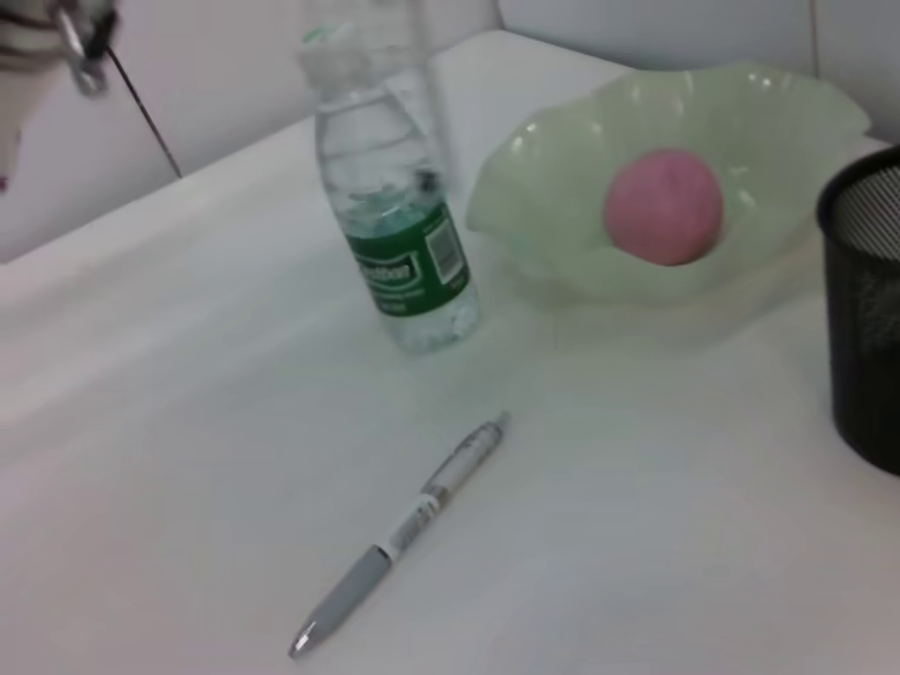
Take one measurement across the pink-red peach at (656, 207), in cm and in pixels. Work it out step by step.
True span ≈ 6.4 cm
Opposite edges: (603, 207), (723, 207)
Span in pixels = 723 - 603 = 120 px
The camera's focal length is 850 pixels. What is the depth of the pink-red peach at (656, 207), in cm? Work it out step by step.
Depth = focal length · true span / span in pixels = 850 · 6.4 / 120 = 45.3 cm
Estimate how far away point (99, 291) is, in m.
0.680
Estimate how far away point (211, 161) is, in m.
0.858
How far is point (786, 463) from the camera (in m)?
0.357
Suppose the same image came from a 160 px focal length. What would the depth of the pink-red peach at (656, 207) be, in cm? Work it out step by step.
Depth = focal length · true span / span in pixels = 160 · 6.4 / 120 = 8.5 cm
